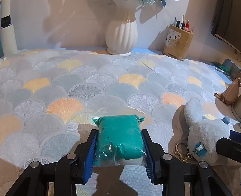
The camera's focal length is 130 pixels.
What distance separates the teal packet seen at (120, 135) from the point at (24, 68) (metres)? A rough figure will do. 0.27 metres.
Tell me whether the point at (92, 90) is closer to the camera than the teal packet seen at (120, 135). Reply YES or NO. NO.
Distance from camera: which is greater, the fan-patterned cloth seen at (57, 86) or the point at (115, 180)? The fan-patterned cloth seen at (57, 86).
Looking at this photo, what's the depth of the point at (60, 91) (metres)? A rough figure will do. 0.20 metres.
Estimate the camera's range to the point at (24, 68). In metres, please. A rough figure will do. 0.22 metres.
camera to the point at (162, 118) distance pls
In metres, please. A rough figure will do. 0.19 metres.
